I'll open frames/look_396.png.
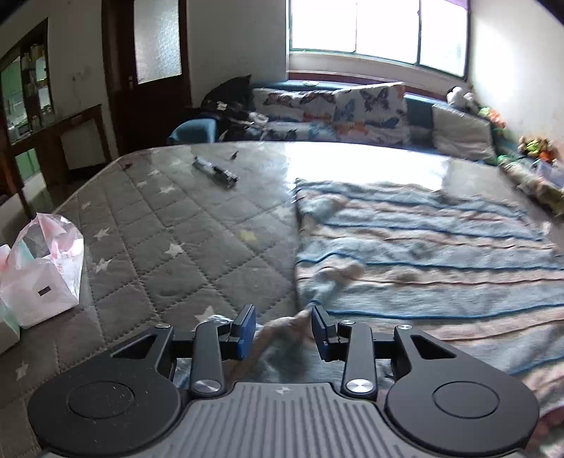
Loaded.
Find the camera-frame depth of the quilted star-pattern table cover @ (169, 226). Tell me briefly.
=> Approximately 29.0 centimetres.
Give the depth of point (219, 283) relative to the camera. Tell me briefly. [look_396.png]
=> Close to 22.1 centimetres.
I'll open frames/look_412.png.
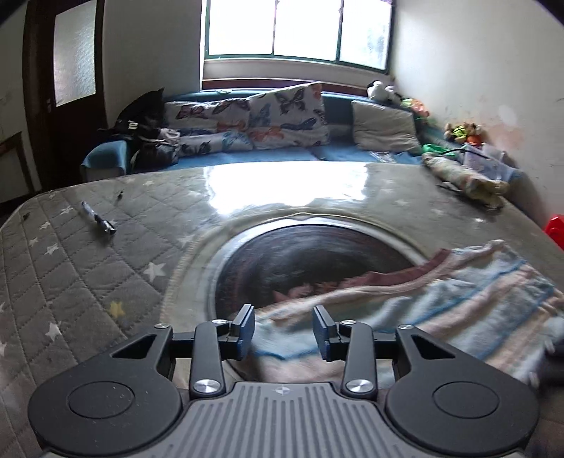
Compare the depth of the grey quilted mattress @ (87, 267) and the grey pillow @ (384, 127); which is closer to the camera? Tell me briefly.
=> the grey quilted mattress
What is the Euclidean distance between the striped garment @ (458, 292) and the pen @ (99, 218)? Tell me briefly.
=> I'd say 46.9 centimetres.
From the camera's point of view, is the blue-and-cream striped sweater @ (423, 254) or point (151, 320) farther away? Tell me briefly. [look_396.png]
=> The blue-and-cream striped sweater @ (423, 254) is more distant.
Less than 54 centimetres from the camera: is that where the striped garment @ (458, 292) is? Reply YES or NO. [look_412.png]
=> YES
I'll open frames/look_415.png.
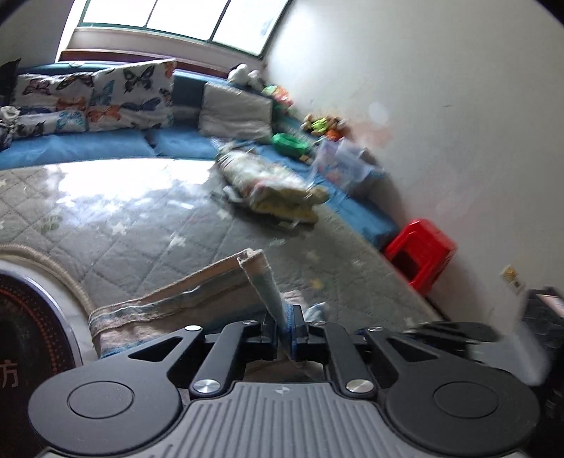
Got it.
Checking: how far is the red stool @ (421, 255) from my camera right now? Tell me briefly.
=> Estimated at 127.5 centimetres.
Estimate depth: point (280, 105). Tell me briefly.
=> 205.1 centimetres or so.
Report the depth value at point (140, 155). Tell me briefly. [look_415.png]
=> The depth is 110.1 centimetres.
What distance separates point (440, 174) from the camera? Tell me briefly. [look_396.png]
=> Somewhere near 42.8 centimetres.
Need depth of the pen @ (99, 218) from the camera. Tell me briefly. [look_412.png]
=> Somewhere near 30.8 centimetres.
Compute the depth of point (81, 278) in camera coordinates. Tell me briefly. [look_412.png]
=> About 23.1 centimetres.
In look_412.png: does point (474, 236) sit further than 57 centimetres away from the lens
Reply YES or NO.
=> NO
